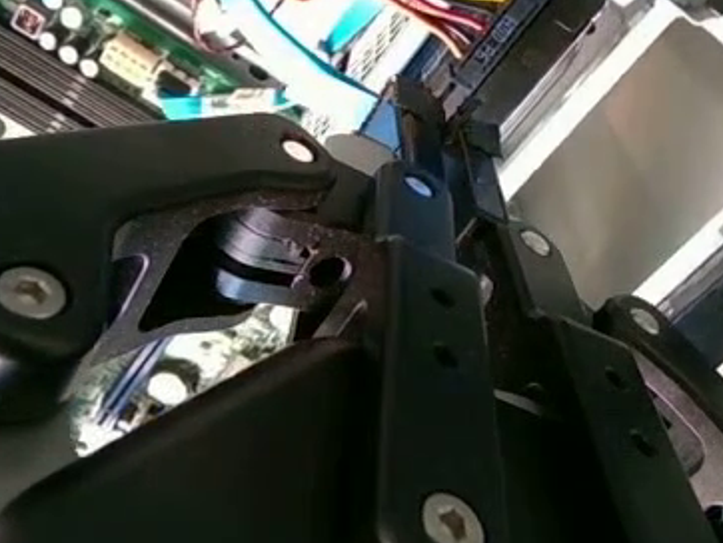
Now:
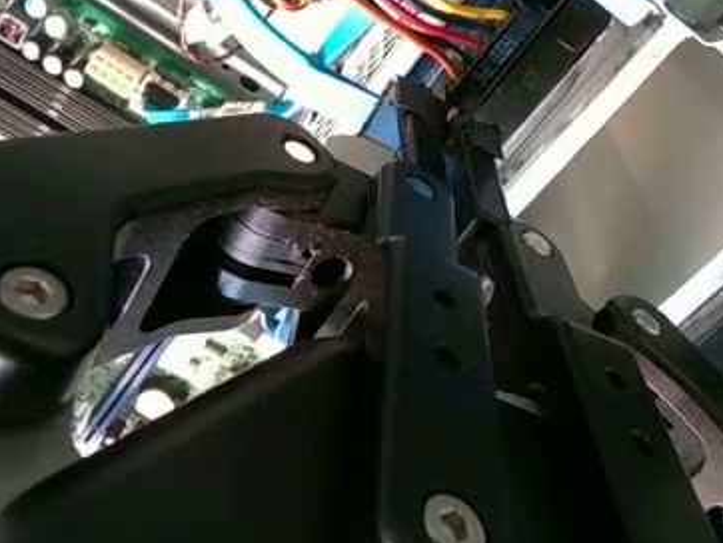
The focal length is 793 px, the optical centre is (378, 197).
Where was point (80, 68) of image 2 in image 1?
[95, 58]
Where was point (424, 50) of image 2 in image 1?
[430, 31]
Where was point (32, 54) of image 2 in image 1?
[49, 45]
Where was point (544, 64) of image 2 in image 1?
[542, 44]
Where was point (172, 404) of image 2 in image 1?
[183, 389]
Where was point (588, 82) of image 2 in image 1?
[583, 62]
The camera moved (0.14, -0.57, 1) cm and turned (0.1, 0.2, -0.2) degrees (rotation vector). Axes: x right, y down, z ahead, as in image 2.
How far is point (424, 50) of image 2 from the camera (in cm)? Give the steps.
In image 1: (430, 31)
Lens distortion: small
Corrected for the turn = (430, 31) rotated by (-0.1, -0.2, 0.2) degrees = (428, 33)
Shift in y = 33 - 50 = -17 px
Pixels from centre = 33 - 197 = -164 px
Depth = (focal length * move down - pixels from centre * move ahead) / shift = (793 * (-0.57) - (-164) * 1) / (-17) = (-452.01 - (-164)) / (-17) = -288.01 / (-17) = 16.9 cm
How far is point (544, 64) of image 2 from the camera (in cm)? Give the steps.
In image 1: (542, 44)
Lens distortion: small
Corrected for the turn = (542, 44) rotated by (-0.1, -0.2, 0.2) degrees = (540, 46)
Shift in y = 46 - 64 = -18 px
Pixels from centre = 46 - 197 = -151 px
Depth = (focal length * move down - pixels from centre * move ahead) / shift = (793 * (-0.57) - (-151) * 1) / (-18) = (-452.01 - (-151)) / (-18) = -301.01 / (-18) = 16.7 cm
